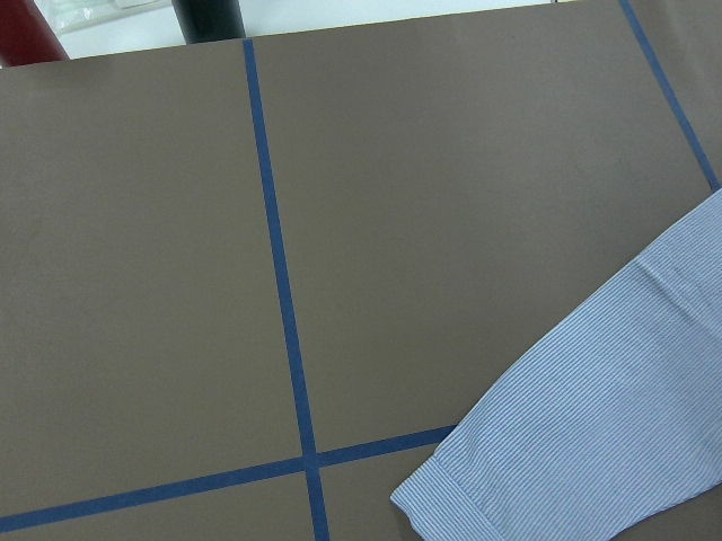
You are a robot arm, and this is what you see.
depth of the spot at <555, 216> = 46 centimetres
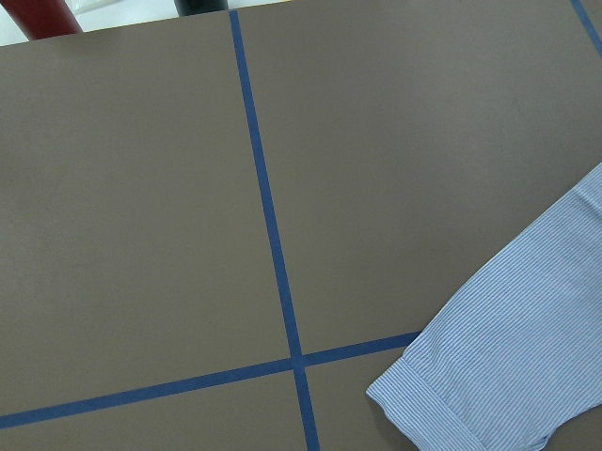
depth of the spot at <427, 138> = 45 centimetres
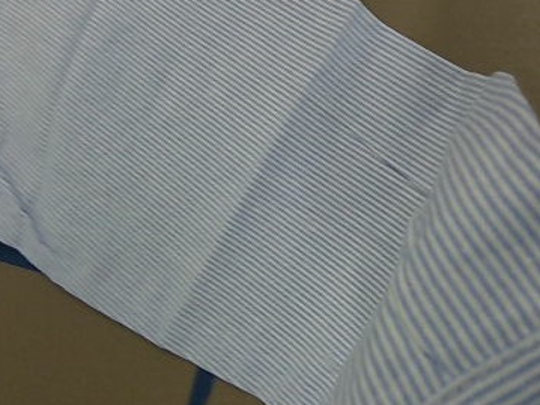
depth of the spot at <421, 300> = 22 centimetres
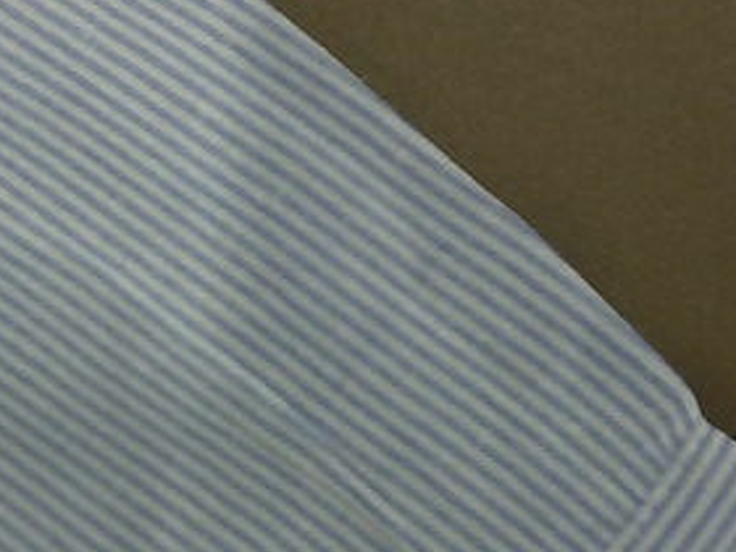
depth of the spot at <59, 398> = 17 centimetres
